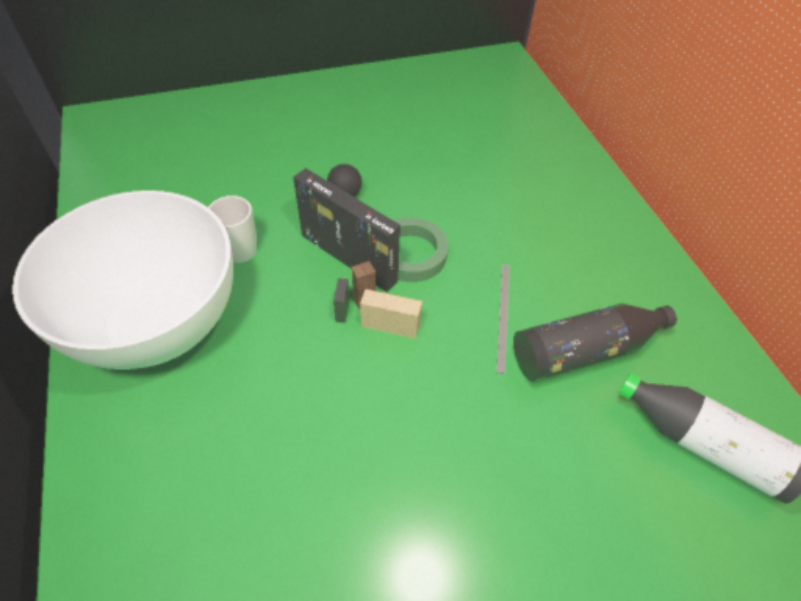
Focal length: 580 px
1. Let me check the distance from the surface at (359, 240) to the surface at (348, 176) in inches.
6.3
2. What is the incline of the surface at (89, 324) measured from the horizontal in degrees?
46
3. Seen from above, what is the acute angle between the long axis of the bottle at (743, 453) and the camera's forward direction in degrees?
57
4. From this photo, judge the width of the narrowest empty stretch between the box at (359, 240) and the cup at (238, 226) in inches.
2.5
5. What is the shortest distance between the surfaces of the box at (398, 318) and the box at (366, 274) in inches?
0.4
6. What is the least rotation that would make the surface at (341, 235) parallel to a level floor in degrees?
90
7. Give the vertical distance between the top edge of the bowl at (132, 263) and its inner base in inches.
4.6
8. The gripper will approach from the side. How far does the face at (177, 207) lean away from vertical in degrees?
5
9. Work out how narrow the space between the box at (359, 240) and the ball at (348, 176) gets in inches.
2.3
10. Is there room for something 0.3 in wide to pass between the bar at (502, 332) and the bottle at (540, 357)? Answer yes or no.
Yes
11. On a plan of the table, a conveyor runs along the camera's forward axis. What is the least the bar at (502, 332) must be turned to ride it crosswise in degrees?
82
